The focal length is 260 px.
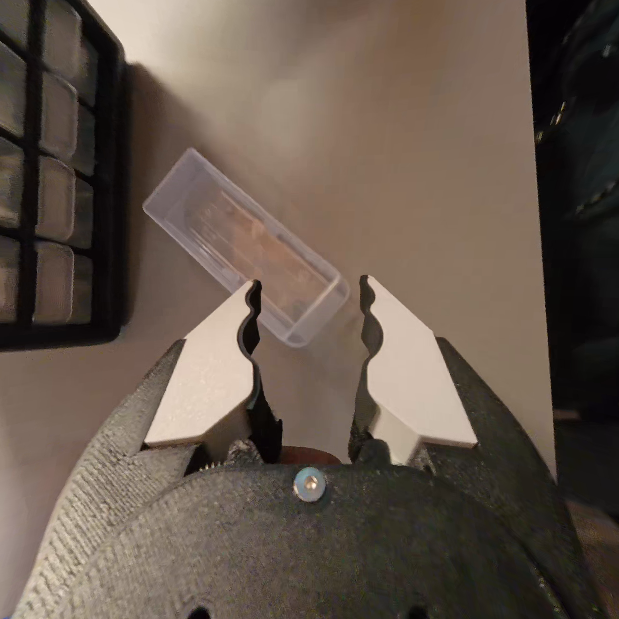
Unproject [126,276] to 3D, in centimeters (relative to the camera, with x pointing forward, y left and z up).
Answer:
(22.9, 16.2, 2.9)

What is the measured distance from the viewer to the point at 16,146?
0.164 metres

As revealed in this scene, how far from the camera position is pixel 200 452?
0.062 meters

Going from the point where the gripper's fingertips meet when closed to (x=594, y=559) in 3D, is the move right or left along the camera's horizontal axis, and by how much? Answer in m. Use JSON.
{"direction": "right", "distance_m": 0.973}

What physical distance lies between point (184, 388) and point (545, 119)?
0.359 meters

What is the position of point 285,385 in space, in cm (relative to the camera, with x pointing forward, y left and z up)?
(20.1, 1.8, -5.9)

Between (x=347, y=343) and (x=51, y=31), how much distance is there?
304mm

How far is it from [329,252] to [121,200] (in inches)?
7.34

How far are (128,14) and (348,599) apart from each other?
1.380 ft

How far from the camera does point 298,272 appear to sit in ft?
0.672

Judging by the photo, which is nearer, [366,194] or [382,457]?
[382,457]

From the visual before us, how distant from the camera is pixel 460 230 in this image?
0.187 meters

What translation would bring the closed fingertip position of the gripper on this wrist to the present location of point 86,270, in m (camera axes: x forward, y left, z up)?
(0.053, 0.176, 0.015)

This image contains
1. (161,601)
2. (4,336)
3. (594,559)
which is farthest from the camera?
(594,559)

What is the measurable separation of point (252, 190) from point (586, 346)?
32.9 centimetres

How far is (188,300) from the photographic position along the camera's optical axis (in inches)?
8.60

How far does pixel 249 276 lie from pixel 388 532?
0.621ft

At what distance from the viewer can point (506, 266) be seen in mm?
181

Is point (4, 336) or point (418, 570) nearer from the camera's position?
point (418, 570)

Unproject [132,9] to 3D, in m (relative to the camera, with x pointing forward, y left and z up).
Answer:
(0.244, 0.166, 0.282)

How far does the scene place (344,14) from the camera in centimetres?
21.1

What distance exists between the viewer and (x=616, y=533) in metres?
0.886

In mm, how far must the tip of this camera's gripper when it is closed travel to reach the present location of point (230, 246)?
98

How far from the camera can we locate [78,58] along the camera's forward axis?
0.633 feet

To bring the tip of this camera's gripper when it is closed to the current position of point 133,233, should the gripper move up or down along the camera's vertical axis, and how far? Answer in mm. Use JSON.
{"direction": "up", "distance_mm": 51}

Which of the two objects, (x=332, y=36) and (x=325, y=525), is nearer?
(x=325, y=525)

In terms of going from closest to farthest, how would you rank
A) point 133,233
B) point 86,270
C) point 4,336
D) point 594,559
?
point 4,336, point 86,270, point 133,233, point 594,559
